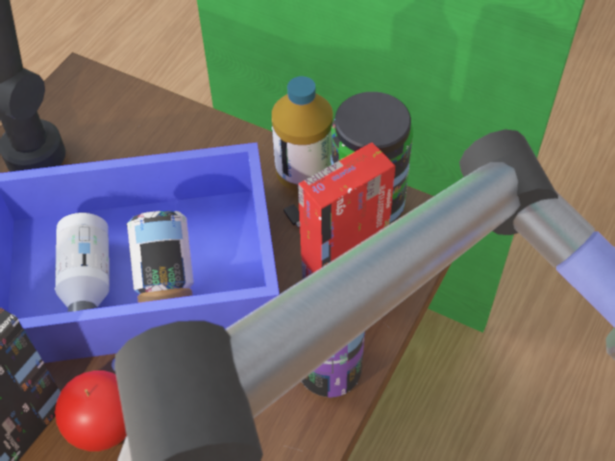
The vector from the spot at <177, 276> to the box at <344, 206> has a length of 19 cm.
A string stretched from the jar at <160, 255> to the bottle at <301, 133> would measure 20 cm.
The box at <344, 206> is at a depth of 84 cm.
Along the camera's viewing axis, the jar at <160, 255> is 89 cm out.
